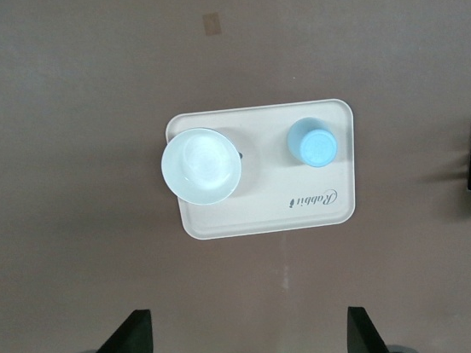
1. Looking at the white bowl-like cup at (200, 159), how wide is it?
4.7 in
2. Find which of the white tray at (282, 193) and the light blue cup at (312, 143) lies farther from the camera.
The white tray
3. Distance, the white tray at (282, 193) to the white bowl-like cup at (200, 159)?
6.0 in
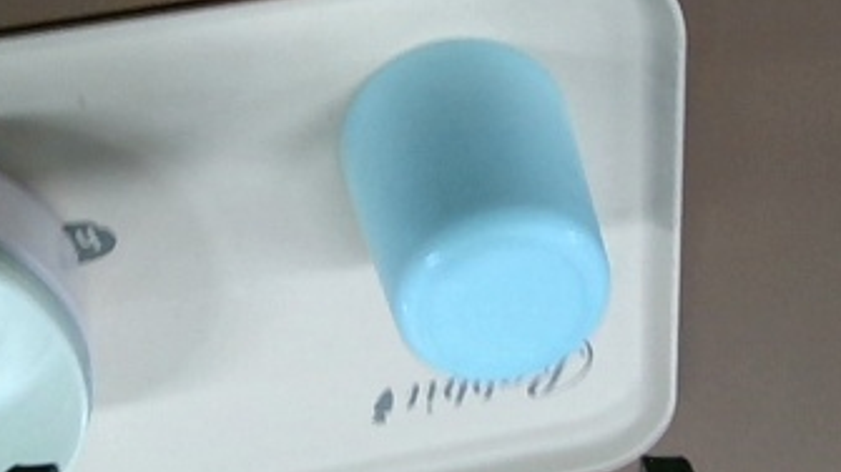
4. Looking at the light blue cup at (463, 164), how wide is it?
2.4 in
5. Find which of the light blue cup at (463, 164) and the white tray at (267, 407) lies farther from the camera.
The white tray
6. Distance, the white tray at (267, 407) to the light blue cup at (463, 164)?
6.3 in
